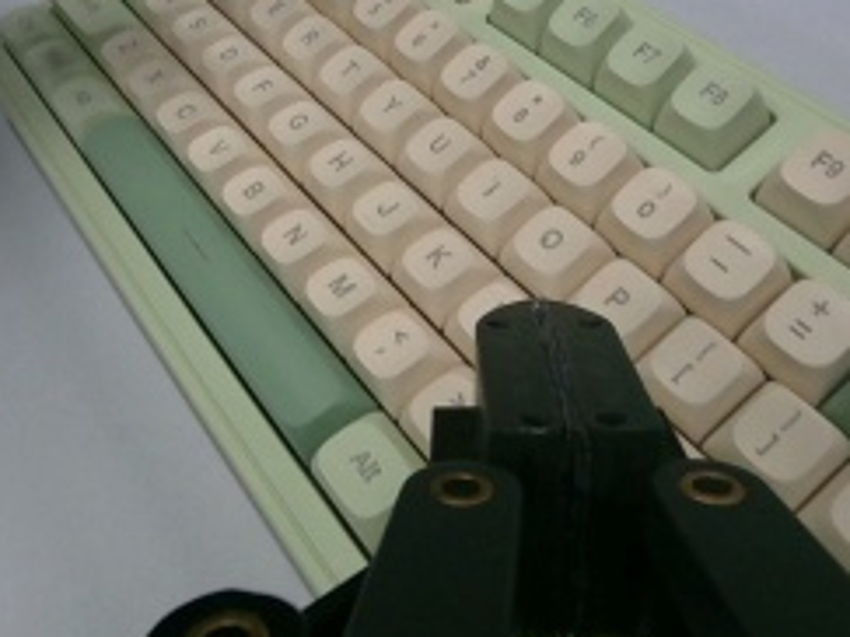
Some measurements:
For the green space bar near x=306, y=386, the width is 0.017 m.
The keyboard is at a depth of 0.181 m.
